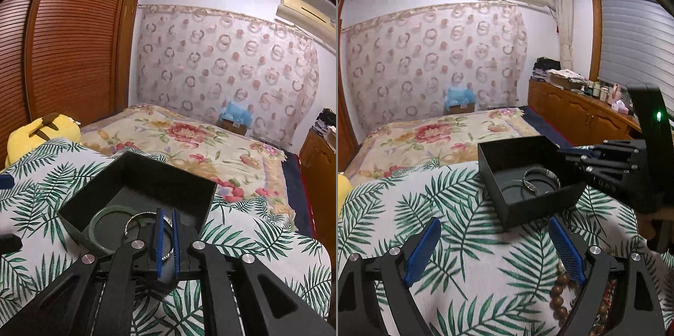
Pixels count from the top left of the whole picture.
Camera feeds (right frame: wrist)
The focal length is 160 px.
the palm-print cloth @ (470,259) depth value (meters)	0.16
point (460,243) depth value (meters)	0.18
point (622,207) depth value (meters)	0.23
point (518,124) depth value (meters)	1.18
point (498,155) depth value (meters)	0.27
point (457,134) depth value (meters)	1.00
